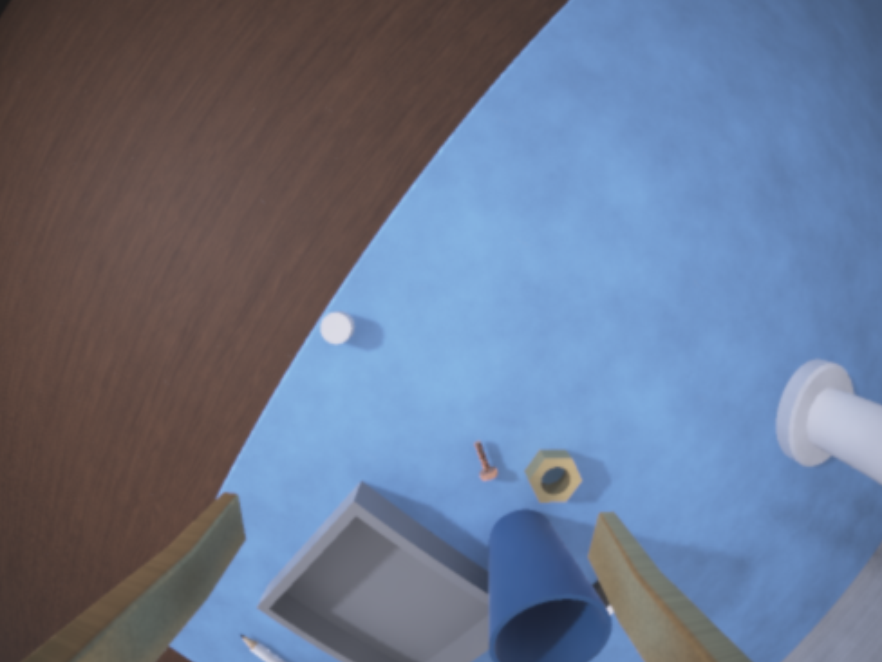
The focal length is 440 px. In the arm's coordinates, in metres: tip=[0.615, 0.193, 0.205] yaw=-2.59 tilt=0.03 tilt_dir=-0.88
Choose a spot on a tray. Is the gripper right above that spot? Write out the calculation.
Tray: pixel (384, 595)
Going straight down, the gripper lands at: (430, 376)
Error right in the picture ≈ -0.030 m
Error up in the picture ≈ -0.176 m
Picture right, in the arm's axes = (cos(yaw), sin(yaw)) = (cos(-2.59), sin(-2.59)) = (-0.852, -0.524)
Picture up, in the arm's axes = (-sin(yaw), cos(yaw)) = (0.524, -0.852)
Move = error right * picture right + error up * picture up = -0.030 * (-0.852, -0.524) + (-0.176) * (0.524, -0.852) = (-0.067, 0.166) m
Target = tip + move = (0.615, 0.193) + (-0.067, 0.166) = (0.548, 0.359) m
Length of the move = sqrt((-0.067)^2 + 0.166^2) = 0.179 m
Lined up (within 0.02 m)? 0.179 >= 0.02, so no
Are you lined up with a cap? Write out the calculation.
Cap: pixel (337, 328)
Going straight down, the gripper lands at: (430, 376)
Error right in the picture ≈ -0.058 m
Error up in the picture ≈ 0.030 m
Picture right, in the arm's axes = (cos(yaw), sin(yaw)) = (cos(-2.59), sin(-2.59)) = (-0.852, -0.524)
Picture up, in the arm's axes = (-sin(yaw), cos(yaw)) = (0.524, -0.852)
Move = error right * picture right + error up * picture up = -0.058 * (-0.852, -0.524) + 0.030 * (0.524, -0.852) = (0.065, 0.005) m
Target = tip + move = (0.615, 0.193) + (0.065, 0.005) = (0.680, 0.198) m
Length of the move = sqrt(0.065^2 + 0.005^2) = 0.065 m
Lined up (within 0.02 m)? 0.065 >= 0.02, so no
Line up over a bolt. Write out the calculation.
Bolt: pixel (485, 463)
Going straight down, the gripper lands at: (430, 376)
Error right in the picture ≈ 0.038 m
Error up in the picture ≈ -0.055 m
Picture right, in the arm's axes = (cos(yaw), sin(yaw)) = (cos(-2.59), sin(-2.59)) = (-0.852, -0.524)
Picture up, in the arm's axes = (-sin(yaw), cos(yaw)) = (0.524, -0.852)
Move = error right * picture right + error up * picture up = 0.038 * (-0.852, -0.524) + (-0.055) * (0.524, -0.852) = (-0.061, 0.027) m
Target = tip + move = (0.615, 0.193) + (-0.061, 0.027) = (0.554, 0.220) m
Length of the move = sqrt((-0.061)^2 + 0.027^2) = 0.067 m
Lined up already (within 0.02 m)? 0.067 >= 0.02, so no
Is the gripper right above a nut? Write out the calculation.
Nut: pixel (557, 487)
Going straight down, the gripper lands at: (430, 376)
Error right in the picture ≈ 0.090 m
Error up in the picture ≈ -0.072 m
Picture right, in the arm's axes = (cos(yaw), sin(yaw)) = (cos(-2.59), sin(-2.59)) = (-0.852, -0.524)
Picture up, in the arm's axes = (-sin(yaw), cos(yaw)) = (0.524, -0.852)
Move = error right * picture right + error up * picture up = 0.090 * (-0.852, -0.524) + (-0.072) * (0.524, -0.852) = (-0.114, 0.014) m
Target = tip + move = (0.615, 0.193) + (-0.114, 0.014) = (0.501, 0.207) m
Length of the move = sqrt((-0.114)^2 + 0.014^2) = 0.115 m
Lined up (within 0.02 m)? 0.115 >= 0.02, so no
